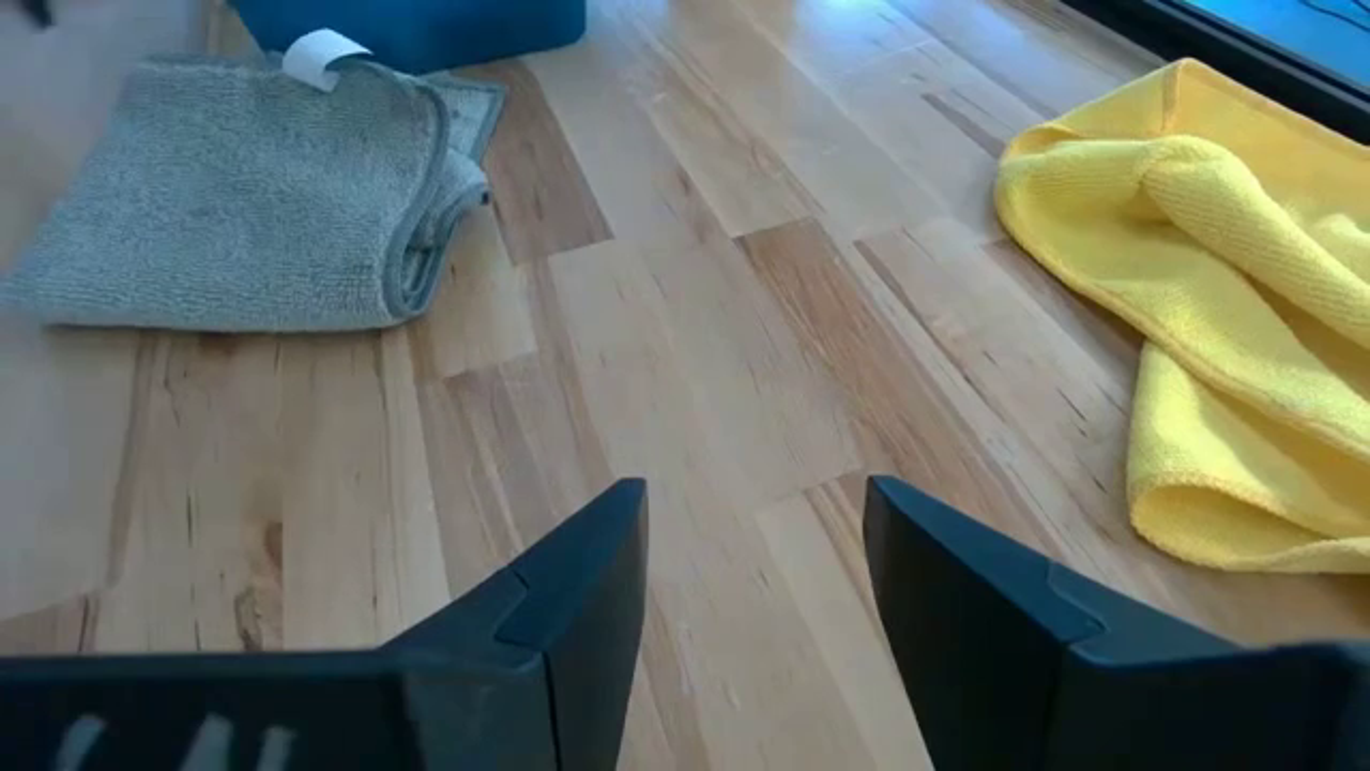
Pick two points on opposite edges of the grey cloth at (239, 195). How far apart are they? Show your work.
Actual size ≈ 16.5 cm
Endpoints: (69, 191), (480, 201)
Apparent size = √((480 - 69)² + (201 - 191)²) = 411 px
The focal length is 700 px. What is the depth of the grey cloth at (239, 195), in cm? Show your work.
Distance from the camera = focal length × actual size / apparent size = 700 × 16.5 / 411 = 28.1 cm
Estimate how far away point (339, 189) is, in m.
0.26
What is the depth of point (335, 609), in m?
0.19
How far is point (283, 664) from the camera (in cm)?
3.5
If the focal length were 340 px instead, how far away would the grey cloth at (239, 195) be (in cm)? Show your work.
Distance from the camera = focal length × actual size / apparent size = 340 × 16.5 / 411 = 13.6 cm
